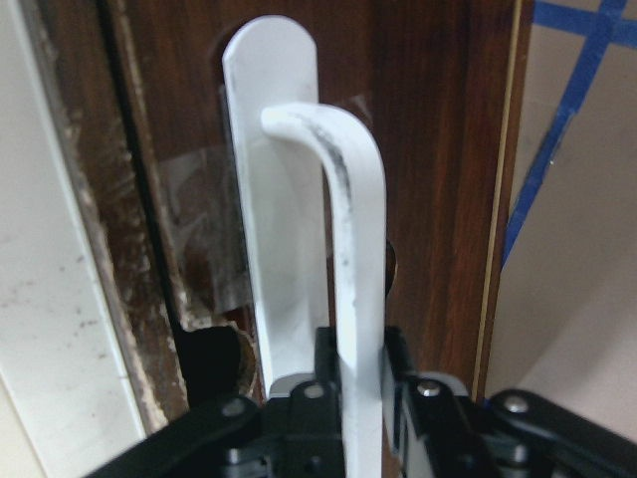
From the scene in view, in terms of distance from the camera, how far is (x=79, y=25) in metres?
0.10

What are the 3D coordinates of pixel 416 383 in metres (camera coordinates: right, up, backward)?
(0.022, -0.036, -0.114)

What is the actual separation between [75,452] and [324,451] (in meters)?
0.09

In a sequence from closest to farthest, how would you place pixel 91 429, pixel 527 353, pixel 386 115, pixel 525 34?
pixel 91 429 < pixel 386 115 < pixel 525 34 < pixel 527 353

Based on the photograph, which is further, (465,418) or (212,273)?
(212,273)

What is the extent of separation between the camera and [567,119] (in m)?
0.22

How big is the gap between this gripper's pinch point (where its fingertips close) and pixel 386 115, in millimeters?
84

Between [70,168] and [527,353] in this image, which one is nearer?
[70,168]

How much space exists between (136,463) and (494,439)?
65mm

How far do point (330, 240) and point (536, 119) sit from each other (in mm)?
144

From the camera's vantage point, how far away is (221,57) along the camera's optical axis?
11.3 centimetres

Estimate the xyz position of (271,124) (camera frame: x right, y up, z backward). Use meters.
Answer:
(-0.014, 0.028, -0.116)

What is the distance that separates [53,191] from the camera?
10.6cm

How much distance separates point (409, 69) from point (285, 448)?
13.8 cm

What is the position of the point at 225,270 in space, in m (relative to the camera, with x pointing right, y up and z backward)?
(-0.028, -0.009, -0.131)

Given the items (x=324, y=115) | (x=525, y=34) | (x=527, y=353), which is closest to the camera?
(x=324, y=115)

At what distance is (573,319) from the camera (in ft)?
0.82

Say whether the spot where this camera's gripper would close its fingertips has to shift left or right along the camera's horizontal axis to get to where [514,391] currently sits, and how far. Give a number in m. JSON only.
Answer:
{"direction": "right", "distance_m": 0.033}

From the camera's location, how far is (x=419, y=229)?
0.671ft

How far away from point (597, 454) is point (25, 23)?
13.9 centimetres

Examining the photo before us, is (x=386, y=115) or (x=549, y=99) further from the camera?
(x=549, y=99)

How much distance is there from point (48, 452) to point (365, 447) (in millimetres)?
90

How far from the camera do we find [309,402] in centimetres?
10.5

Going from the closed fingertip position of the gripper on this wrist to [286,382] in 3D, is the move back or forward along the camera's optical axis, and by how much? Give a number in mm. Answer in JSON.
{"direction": "back", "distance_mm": 38}

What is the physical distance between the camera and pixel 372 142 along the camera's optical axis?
111 mm

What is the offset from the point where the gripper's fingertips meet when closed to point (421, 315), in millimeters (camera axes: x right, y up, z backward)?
(35, 1, -68)

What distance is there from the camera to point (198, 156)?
116mm
